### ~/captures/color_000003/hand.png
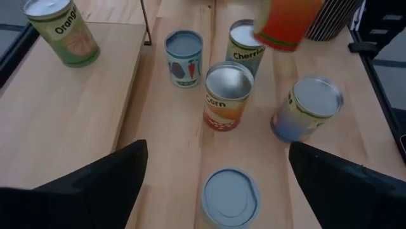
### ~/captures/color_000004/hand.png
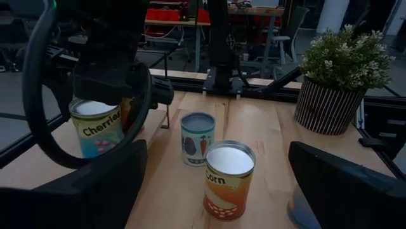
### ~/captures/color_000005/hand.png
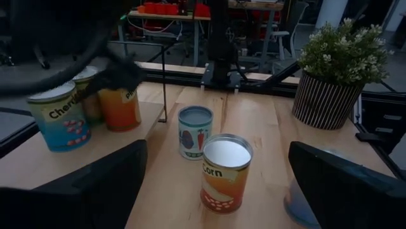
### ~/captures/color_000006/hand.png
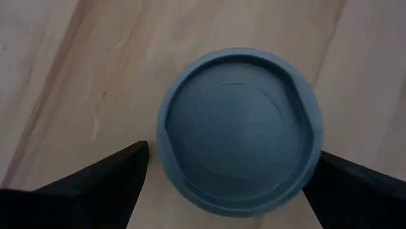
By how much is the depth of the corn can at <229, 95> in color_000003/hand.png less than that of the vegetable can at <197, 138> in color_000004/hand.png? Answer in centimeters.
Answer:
8.3 centimeters
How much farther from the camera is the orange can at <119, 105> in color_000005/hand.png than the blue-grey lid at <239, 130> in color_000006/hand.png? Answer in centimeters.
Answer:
26.6 centimeters
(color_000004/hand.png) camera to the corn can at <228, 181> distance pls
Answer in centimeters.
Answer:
26.5 centimeters
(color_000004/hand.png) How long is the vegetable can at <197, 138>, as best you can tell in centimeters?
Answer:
10.3 centimeters
